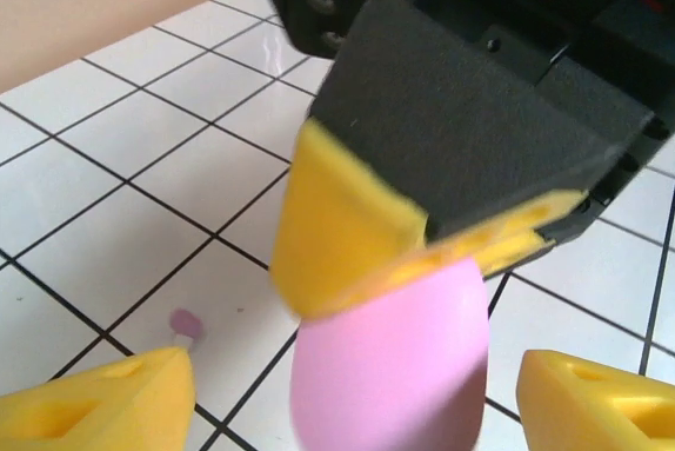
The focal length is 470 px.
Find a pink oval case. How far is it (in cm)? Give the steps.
Position in the image: (388, 383)
Endpoints: (293, 370), (486, 370)
Size in pixels = 486 - 293 = 193 px
Physical size ≈ 4.0 cm
Depth = focal length · physical size / size in pixels = 470 · 4.0 / 193 = 9.7 cm
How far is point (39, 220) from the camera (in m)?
0.353
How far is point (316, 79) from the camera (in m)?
0.513
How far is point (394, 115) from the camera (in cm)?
8.9
